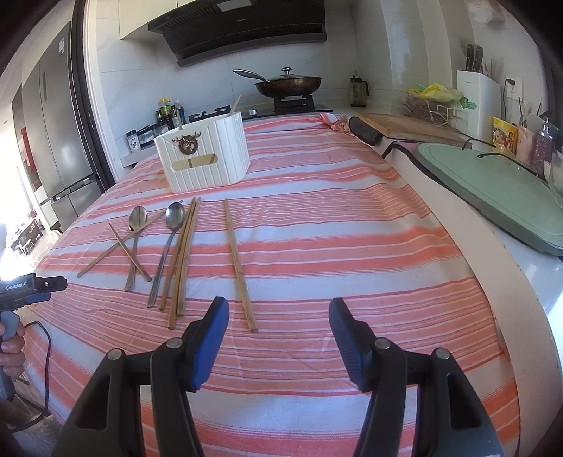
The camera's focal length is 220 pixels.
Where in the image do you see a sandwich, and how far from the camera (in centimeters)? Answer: I don't see the sandwich anywhere in the frame.
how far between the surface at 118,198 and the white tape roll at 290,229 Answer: I don't see any white tape roll in this image.
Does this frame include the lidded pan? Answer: yes
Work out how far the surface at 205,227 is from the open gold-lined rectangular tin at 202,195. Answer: I can't answer that: there isn't an open gold-lined rectangular tin in the photo.
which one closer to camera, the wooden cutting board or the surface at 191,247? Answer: the surface at 191,247
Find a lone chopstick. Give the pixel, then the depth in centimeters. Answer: 238,264, 21.5 centimeters
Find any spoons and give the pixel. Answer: 174,216
